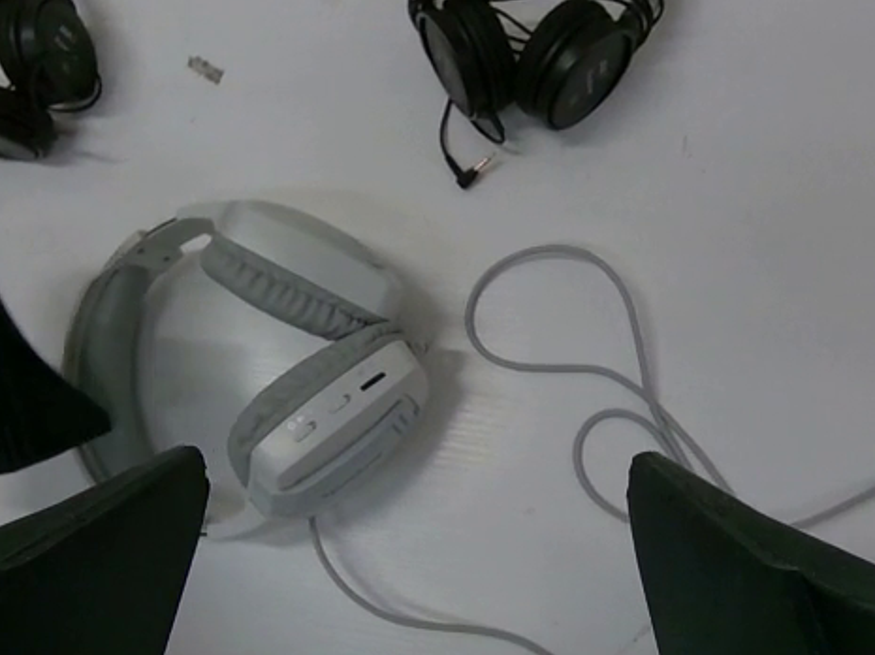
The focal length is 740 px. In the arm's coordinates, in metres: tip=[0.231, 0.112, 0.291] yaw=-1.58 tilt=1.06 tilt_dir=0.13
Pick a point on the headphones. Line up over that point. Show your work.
Headphones: at (339, 413)
Going straight down, the gripper lands at: (548, 489)
Error right in the image ≈ -0.089 m
Error up in the image ≈ 0.033 m
Image right, in the arm's axes = (cos(yaw), sin(yaw)) = (cos(-1.58), sin(-1.58)) = (-0.009, -1.000)
Image up, in the arm's axes = (-sin(yaw), cos(yaw)) = (1.000, -0.009)
Move = error right × image right + error up × image up = -0.089 × (-0.009, -1.000) + 0.033 × (1.000, -0.009) = (0.034, 0.089) m
New position = tip + move = (0.231, 0.112) + (0.034, 0.089) = (0.265, 0.201) m
Length of the move = √(0.034² + 0.089²) = 0.095 m
Lined up to begin with (within 0.02 m)? 0.095 ≥ 0.02, so no
